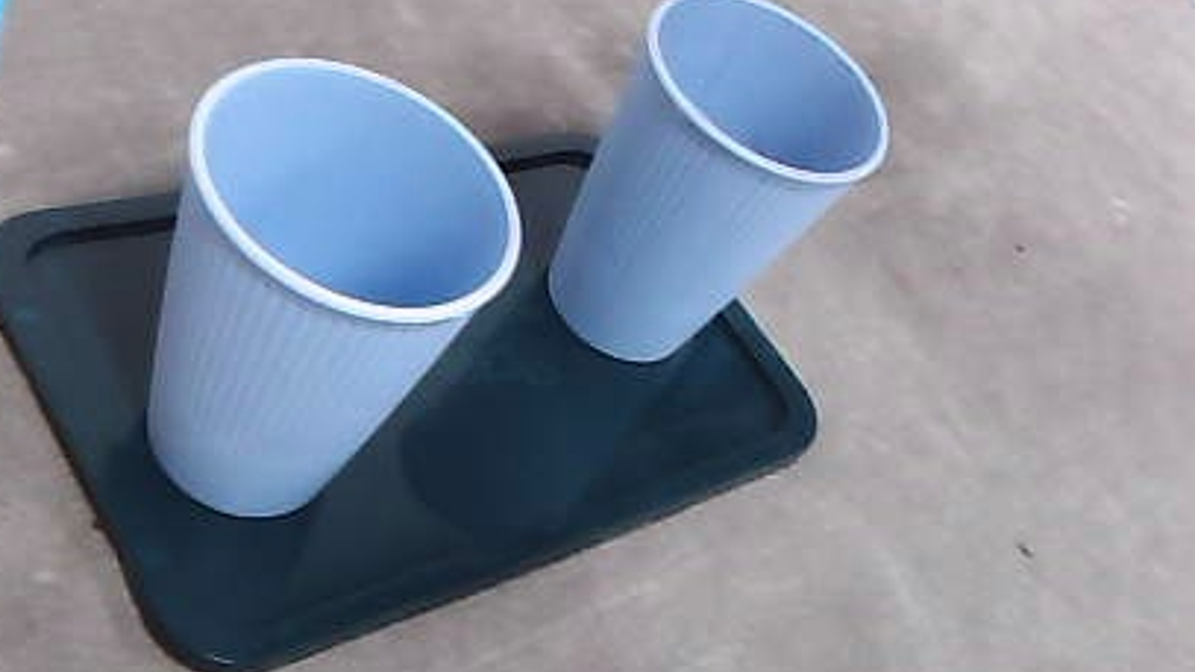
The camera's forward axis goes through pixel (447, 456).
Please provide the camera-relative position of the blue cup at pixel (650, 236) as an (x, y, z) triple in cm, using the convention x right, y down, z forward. 6.4, -7.1, 42.4
